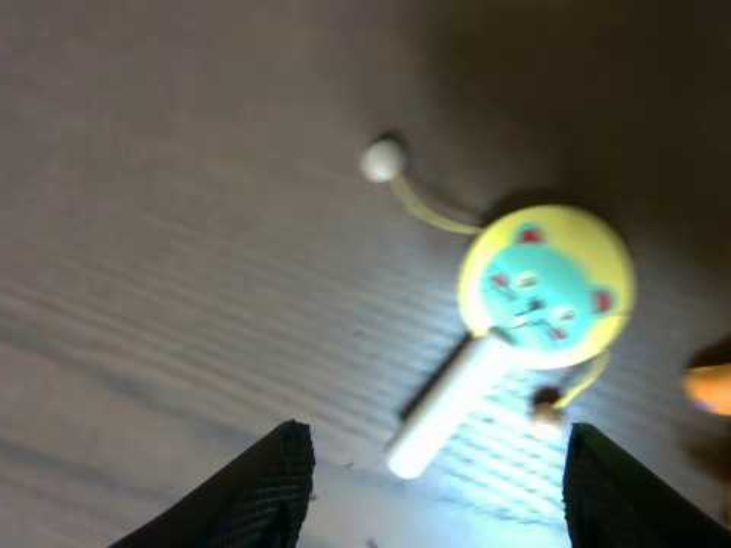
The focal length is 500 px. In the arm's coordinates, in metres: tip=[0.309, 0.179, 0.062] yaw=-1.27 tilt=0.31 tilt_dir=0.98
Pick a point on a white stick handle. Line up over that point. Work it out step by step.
White stick handle: at (451, 407)
Going straight down, the gripper lands at: (468, 336)
Error right in the image ≈ -0.005 m
Error up in the image ≈ -0.025 m
Image right, in the arm's axes = (cos(yaw), sin(yaw)) = (cos(-1.27), sin(-1.27)) = (0.296, -0.955)
Image up, in the arm's axes = (-sin(yaw), cos(yaw)) = (0.955, 0.296)
Move = error right * image right + error up * image up = -0.005 * (0.296, -0.955) + (-0.025) * (0.955, 0.296) = (-0.025, -0.003) m
Goal = tip + move = (0.309, 0.179) + (-0.025, -0.003) = (0.284, 0.176) m
Length of the move = sqrt((-0.025)^2 + (-0.003)^2) = 0.025 m
Lined up already (within 0.02 m)? 0.025 >= 0.02, so no
